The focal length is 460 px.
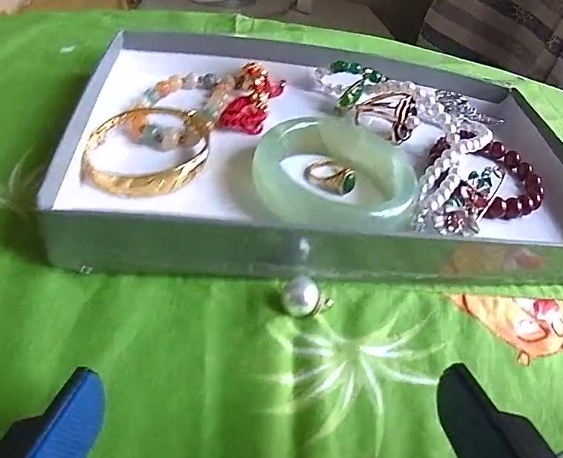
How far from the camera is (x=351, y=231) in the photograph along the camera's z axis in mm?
162

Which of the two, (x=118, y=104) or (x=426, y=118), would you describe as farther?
(x=426, y=118)

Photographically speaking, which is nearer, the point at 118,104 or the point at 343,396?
the point at 343,396

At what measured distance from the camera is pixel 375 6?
1013 mm

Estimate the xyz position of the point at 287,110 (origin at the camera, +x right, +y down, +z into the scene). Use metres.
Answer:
(0.004, -0.072, 0.272)

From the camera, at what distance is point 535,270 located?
7.64 inches

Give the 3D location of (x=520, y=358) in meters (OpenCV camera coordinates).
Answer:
(0.103, 0.054, 0.172)

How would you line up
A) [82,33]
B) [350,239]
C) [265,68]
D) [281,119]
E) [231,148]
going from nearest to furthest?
1. [350,239]
2. [231,148]
3. [281,119]
4. [265,68]
5. [82,33]

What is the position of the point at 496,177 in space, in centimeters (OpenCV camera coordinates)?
(12.2, -3.0, 23.8)

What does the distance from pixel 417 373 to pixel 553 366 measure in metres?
0.072

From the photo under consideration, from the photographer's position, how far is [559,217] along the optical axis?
0.249m

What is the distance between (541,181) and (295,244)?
0.207 metres

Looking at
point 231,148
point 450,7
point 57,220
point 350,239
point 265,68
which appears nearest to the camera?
point 57,220

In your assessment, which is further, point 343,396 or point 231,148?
point 231,148

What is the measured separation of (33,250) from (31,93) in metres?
0.135

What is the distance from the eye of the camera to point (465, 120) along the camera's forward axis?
1.016 ft

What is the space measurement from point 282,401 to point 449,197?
5.33 inches

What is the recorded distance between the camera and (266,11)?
825 mm

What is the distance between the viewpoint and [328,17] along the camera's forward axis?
872mm

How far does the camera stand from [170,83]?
26.0 centimetres

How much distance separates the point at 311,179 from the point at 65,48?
0.214 m

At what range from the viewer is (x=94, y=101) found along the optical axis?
21.5 cm

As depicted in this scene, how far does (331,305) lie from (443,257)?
5.0cm
